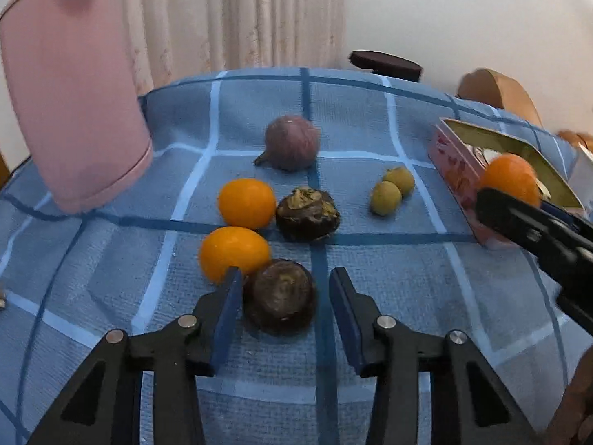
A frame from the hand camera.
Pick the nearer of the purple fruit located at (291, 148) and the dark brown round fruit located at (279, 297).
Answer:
The dark brown round fruit.
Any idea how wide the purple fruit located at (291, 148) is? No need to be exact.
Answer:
0.05 metres.
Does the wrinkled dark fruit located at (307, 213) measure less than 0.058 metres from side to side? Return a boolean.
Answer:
True
